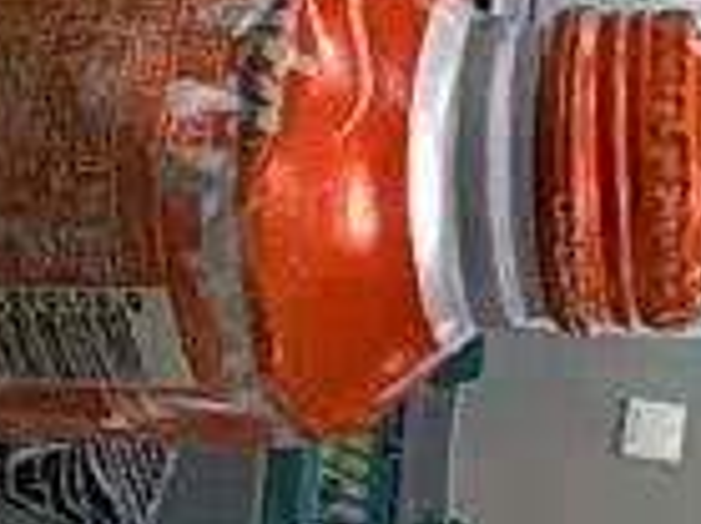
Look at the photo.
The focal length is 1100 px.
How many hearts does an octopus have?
An octopus has three hearts.
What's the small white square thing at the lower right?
A small white block or cube
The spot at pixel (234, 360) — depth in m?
0.13 m
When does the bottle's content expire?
I can't tell, as no readable expiry date is visible in the photo.
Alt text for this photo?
Blurry close-up of an orange bottle lying sideways in the frame, with a barcode on its label.
